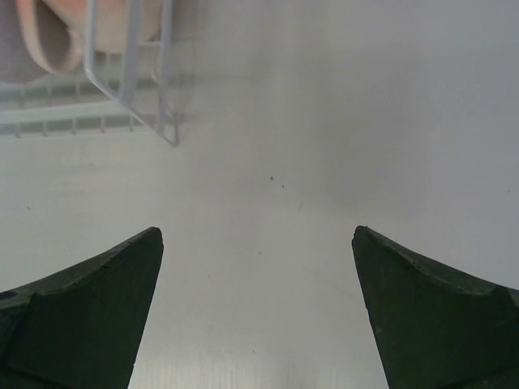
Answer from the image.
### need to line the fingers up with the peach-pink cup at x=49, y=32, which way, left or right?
left

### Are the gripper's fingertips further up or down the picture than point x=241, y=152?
down

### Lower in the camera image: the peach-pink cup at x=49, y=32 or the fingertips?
the fingertips

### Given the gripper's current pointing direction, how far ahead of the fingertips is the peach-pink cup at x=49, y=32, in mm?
162

